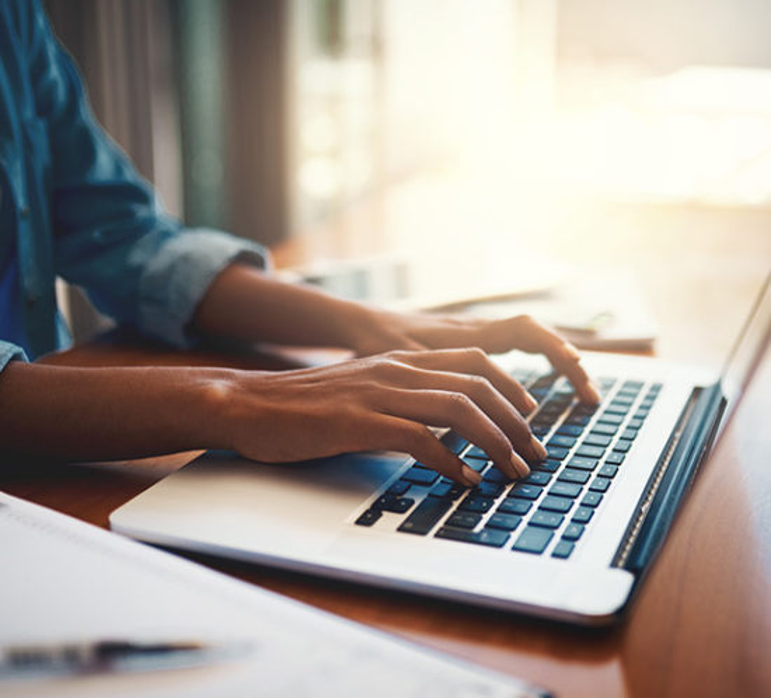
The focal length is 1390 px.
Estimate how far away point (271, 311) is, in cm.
105.0
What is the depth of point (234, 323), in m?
1.055
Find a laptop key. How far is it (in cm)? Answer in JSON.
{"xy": [475, 537], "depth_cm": 68.0}
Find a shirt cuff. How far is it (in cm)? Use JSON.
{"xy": [188, 279], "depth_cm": 107.0}
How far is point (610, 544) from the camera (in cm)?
67.5
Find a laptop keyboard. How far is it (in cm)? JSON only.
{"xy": [547, 484], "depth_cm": 74.3}
